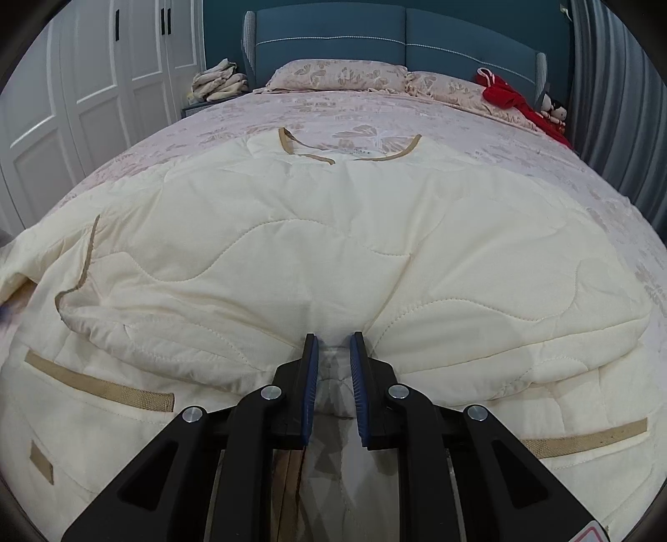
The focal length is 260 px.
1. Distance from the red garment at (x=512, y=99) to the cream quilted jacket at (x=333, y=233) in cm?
about 140.6 cm
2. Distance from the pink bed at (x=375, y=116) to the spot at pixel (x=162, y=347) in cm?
about 58.7 cm
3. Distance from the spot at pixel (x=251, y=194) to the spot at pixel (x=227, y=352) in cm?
about 10.1 cm
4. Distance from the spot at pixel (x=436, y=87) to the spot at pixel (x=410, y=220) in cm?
about 119.3 cm
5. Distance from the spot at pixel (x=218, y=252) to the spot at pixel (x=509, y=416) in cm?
about 16.8 cm
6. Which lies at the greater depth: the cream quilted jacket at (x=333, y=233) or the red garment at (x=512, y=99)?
the red garment
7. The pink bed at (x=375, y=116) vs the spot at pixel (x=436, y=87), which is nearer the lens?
the pink bed at (x=375, y=116)
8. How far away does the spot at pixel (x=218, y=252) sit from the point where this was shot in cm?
about 12.9 cm
